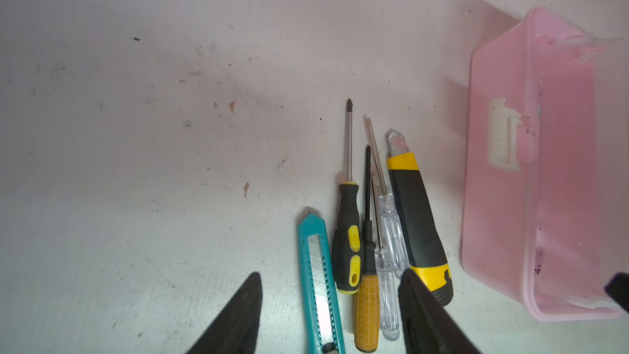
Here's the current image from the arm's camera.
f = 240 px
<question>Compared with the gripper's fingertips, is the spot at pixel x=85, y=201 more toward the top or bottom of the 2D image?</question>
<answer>Top.</answer>
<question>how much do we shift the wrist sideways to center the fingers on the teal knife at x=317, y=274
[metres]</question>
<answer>Left: 0.008 metres.</answer>
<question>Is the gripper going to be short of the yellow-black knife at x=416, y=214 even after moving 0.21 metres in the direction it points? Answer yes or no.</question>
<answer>No.</answer>
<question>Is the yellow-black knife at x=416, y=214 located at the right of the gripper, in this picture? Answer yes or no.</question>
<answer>Yes.</answer>
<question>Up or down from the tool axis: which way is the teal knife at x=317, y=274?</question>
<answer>Down.</answer>
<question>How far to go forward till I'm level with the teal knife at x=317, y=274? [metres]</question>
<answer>0.071 metres.</answer>
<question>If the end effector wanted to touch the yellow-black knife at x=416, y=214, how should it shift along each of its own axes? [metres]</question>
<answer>Right: 0.086 metres; down: 0.065 metres; forward: 0.116 metres.</answer>
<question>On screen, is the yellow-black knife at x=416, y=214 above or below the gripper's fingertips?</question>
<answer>Above.</answer>
